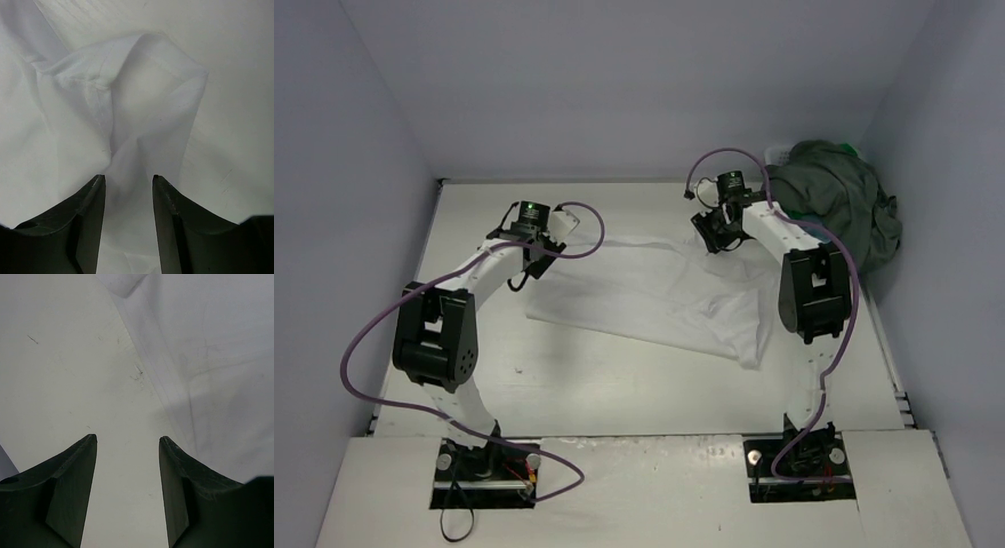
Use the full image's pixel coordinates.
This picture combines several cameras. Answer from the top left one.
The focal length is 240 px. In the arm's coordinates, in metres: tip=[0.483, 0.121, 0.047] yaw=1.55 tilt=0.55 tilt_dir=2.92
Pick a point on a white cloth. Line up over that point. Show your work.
White cloth: at (118, 92)
Where the gripper would land: (122, 158)
Gap right in the picture ≈ -0.002 m
Gap up in the picture ≈ 0.049 m
Picture right, in the arm's axes = (cos(yaw), sin(yaw)) = (cos(1.55), sin(1.55)) = (0.021, 1.000)
Picture up, in the arm's axes = (-sin(yaw), cos(yaw)) = (-1.000, 0.021)
Move = gap right · picture right + gap up · picture up = -0.002 · (0.021, 1.000) + 0.049 · (-1.000, 0.021) = (-0.049, -0.001) m
New position = tip + move = (0.483, 0.121) + (-0.049, -0.001) = (0.434, 0.120) m
Length of the move = √((-0.049)² + (-0.001)²) = 0.049 m
Lined up before moving (within 0.02 m)? 0.049 ≥ 0.02, so no
